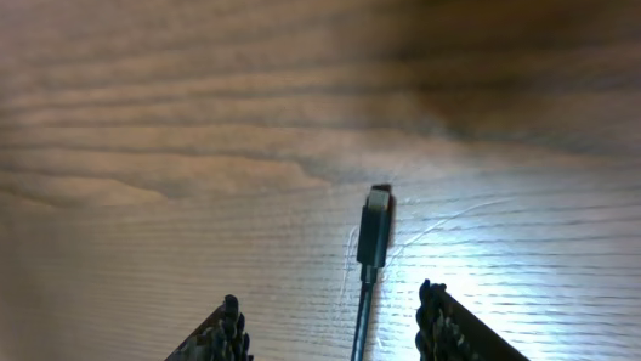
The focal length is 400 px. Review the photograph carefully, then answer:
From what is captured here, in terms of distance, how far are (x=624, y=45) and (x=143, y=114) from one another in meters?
0.192

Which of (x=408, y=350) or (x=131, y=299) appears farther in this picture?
(x=131, y=299)

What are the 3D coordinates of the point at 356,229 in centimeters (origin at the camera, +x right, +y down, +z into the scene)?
(1.5, 2.0, 16.2)

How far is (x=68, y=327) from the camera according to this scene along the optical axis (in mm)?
257

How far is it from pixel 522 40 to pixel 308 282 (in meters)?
0.125

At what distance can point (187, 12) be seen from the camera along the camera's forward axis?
170 millimetres

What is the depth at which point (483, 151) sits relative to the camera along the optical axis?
13.7 cm

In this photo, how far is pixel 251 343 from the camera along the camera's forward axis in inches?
7.79

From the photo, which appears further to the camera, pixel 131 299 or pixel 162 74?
pixel 131 299

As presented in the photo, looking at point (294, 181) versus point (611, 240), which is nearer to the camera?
point (611, 240)

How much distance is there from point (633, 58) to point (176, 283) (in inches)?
8.41

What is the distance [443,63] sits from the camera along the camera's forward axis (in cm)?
13.6

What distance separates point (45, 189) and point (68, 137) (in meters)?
0.042

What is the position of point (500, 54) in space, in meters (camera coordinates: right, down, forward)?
(0.059, -0.041, 0.129)

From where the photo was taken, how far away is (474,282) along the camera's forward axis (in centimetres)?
14.8

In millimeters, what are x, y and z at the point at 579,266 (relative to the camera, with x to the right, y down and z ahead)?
(89, 30, 133)

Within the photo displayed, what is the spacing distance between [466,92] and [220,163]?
0.109 meters

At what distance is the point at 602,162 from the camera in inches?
4.90

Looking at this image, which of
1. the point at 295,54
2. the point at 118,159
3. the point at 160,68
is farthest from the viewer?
the point at 118,159

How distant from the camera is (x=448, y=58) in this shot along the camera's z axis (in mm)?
135

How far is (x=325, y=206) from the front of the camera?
165 millimetres

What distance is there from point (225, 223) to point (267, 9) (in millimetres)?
96

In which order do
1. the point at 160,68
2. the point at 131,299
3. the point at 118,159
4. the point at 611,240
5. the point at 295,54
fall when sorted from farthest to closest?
1. the point at 131,299
2. the point at 118,159
3. the point at 160,68
4. the point at 295,54
5. the point at 611,240
